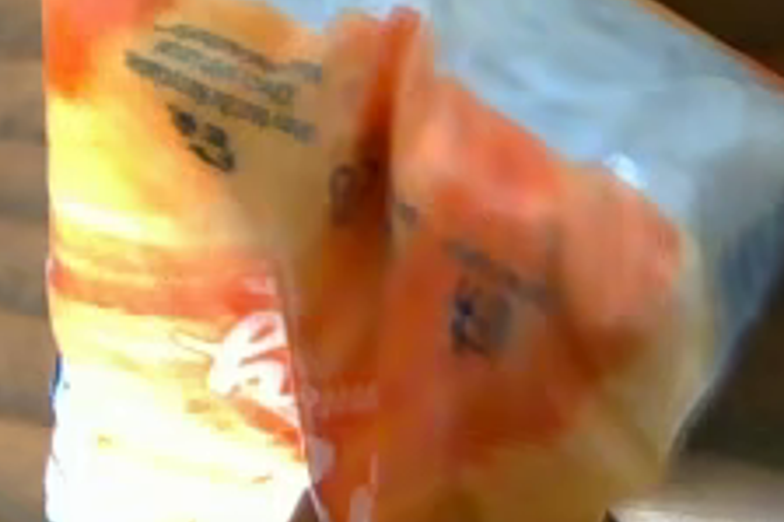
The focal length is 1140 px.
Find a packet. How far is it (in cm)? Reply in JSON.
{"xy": [428, 180], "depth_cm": 7.1}
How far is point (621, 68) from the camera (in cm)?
7.3
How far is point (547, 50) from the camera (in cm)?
7.3
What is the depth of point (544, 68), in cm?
7.2
